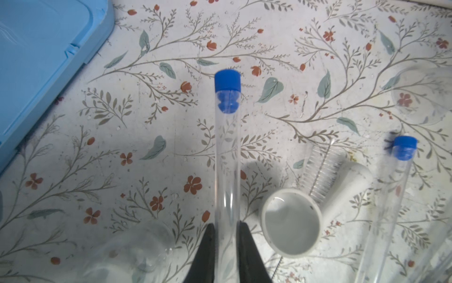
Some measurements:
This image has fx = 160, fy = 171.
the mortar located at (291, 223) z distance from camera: 13.6 cm
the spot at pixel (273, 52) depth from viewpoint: 17.8 cm
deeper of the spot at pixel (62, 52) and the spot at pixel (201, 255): The spot at pixel (62, 52)
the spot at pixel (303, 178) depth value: 15.6 cm
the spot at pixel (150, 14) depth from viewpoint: 17.9 cm
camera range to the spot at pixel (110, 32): 17.0 cm
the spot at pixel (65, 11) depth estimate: 16.9 cm
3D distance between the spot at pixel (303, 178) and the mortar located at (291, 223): 4.2 cm
